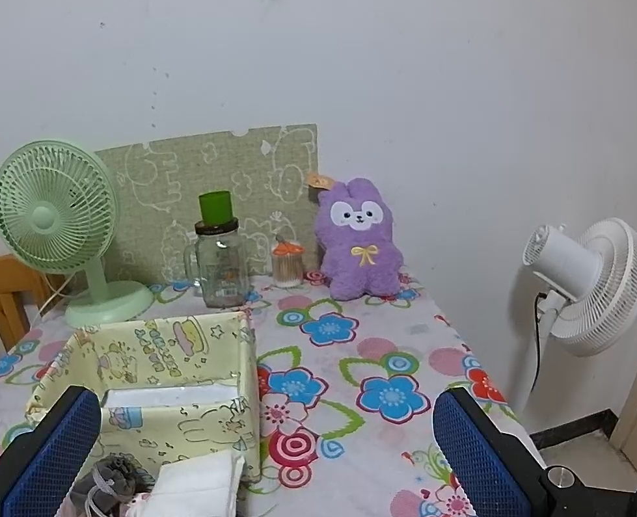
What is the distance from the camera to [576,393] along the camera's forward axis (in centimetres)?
102.3

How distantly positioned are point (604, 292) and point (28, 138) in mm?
1152

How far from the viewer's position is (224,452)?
0.277 metres

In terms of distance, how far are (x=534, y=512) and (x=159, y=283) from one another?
78.5 centimetres

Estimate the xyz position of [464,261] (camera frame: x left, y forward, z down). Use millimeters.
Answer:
(-315, 820, 5)

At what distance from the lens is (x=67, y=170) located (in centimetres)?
47.1

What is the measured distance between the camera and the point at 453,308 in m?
0.853

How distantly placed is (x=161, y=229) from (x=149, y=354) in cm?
38.9

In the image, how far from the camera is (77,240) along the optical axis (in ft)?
1.668

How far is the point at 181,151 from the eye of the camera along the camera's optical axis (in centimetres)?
69.0

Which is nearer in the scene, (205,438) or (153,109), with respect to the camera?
(205,438)

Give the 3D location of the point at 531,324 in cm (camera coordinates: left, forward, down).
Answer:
(-54.1, 89.7, 15.6)

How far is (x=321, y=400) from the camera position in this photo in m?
0.415

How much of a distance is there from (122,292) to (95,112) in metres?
0.351

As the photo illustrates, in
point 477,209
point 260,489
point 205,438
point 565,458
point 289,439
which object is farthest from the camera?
point 565,458

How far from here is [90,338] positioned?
1.257 ft

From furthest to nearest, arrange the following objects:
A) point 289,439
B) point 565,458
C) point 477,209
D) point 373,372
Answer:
point 565,458 → point 477,209 → point 373,372 → point 289,439

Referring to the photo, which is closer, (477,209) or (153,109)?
(153,109)

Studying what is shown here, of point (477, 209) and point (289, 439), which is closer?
point (289, 439)

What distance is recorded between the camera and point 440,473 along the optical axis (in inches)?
12.03

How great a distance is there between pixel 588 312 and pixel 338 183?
53.8 centimetres

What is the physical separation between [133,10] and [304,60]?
1.114 feet

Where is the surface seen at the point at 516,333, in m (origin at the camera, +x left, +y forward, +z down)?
(-0.497, 0.900, 0.179)
